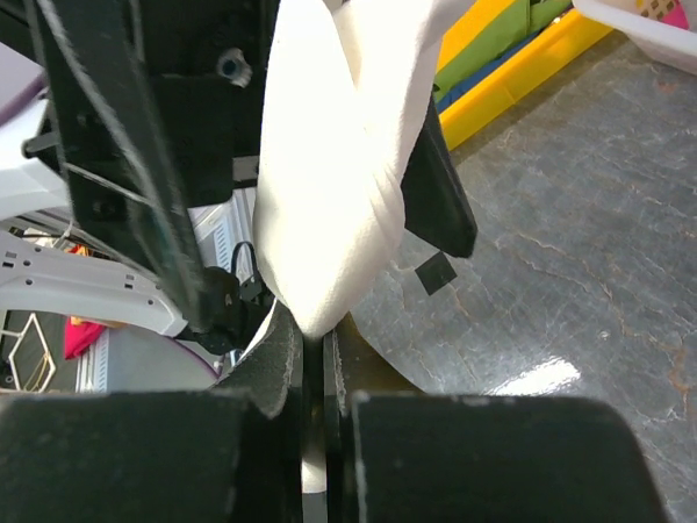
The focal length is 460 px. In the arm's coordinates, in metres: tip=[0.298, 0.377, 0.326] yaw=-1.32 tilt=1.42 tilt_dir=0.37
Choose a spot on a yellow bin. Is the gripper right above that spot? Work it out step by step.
Yellow bin: pixel (574, 34)
Spot straight below the gripper: (317, 308)
Offset right in the picture ≈ 0.111 m
Offset up in the picture ≈ 0.335 m
Picture right, in the arm's axes = (cos(yaw), sin(yaw)) = (cos(-1.32), sin(-1.32)) = (0.248, -0.969)
Picture up, in the arm's axes = (-sin(yaw), cos(yaw)) = (0.969, 0.248)
Move = offset right × picture right + offset up × picture up = 0.111 × (0.248, -0.969) + 0.335 × (0.969, 0.248) = (0.352, -0.024) m
Goal = tip + move = (0.298, 0.377) + (0.352, -0.024) = (0.650, 0.353) m
Length of the move = √(0.352² + (-0.024)²) = 0.353 m
Lined up (within 0.02 m)? 0.353 ≥ 0.02, so no
